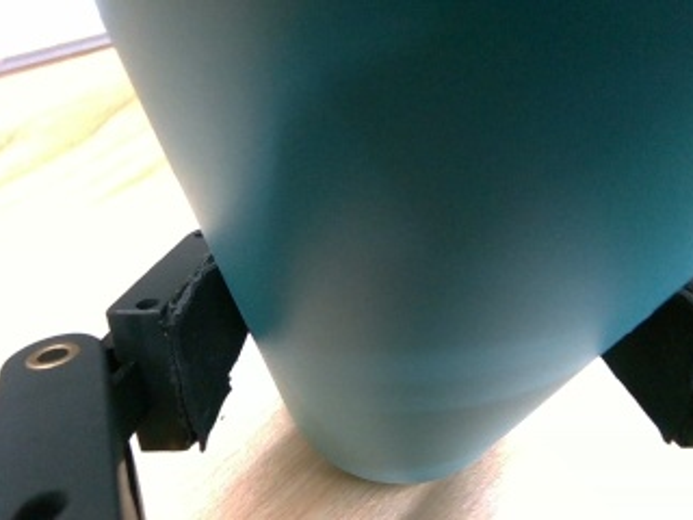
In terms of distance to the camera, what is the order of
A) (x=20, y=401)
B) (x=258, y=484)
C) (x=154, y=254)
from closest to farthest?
(x=20, y=401), (x=258, y=484), (x=154, y=254)

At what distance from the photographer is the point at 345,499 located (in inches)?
4.31

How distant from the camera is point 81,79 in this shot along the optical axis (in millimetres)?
206

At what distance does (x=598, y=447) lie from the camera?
11.9 cm

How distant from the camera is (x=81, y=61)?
0.702 feet

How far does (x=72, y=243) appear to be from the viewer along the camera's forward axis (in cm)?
15.1

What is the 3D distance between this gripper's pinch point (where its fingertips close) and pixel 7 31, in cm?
20.5

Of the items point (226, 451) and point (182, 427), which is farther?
point (226, 451)

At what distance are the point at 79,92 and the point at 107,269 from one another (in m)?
0.097

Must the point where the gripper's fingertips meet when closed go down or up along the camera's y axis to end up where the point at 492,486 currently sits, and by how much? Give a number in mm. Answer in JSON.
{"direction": "down", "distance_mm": 49}

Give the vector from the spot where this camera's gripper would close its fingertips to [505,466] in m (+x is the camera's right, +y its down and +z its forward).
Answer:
(0.021, 0.046, 0.004)

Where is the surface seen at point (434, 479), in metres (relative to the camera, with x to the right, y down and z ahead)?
(0.021, 0.051, 0.108)

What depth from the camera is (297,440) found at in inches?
4.62

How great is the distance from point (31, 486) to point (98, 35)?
0.221 metres

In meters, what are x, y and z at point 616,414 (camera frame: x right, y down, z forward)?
(0.076, 0.044, 0.125)

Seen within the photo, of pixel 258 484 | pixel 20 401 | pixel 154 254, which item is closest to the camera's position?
pixel 20 401

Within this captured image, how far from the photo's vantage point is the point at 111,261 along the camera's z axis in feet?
0.486

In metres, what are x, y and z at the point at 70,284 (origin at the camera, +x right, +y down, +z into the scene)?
(-0.080, 0.007, 0.142)

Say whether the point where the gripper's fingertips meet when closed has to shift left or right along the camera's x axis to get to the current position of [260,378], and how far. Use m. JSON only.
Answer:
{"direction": "left", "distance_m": 0.042}

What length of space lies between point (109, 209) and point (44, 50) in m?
0.098

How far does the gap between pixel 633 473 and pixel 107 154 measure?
197mm

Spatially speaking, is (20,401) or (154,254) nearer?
(20,401)

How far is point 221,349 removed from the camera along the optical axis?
8.9 centimetres

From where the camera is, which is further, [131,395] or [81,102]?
[81,102]

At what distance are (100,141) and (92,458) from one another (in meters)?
0.158

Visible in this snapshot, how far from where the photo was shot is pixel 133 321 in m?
0.073

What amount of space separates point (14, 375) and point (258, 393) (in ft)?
0.213
